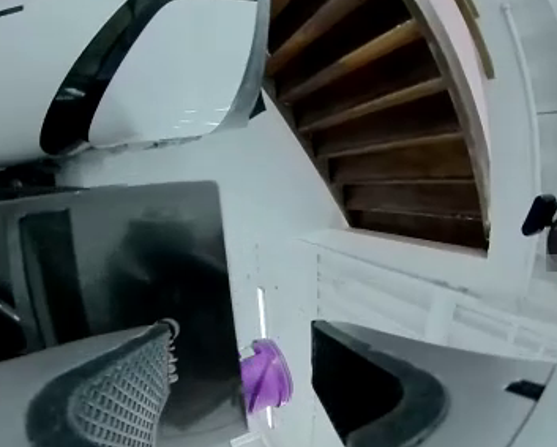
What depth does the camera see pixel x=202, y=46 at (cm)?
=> around 34.7 cm
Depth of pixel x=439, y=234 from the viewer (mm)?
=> around 1566 mm
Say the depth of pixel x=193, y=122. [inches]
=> around 18.4 in
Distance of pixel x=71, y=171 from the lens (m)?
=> around 1.088 m
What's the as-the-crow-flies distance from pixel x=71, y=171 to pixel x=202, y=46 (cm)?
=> around 133.2 cm
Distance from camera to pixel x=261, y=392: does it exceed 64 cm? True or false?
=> false
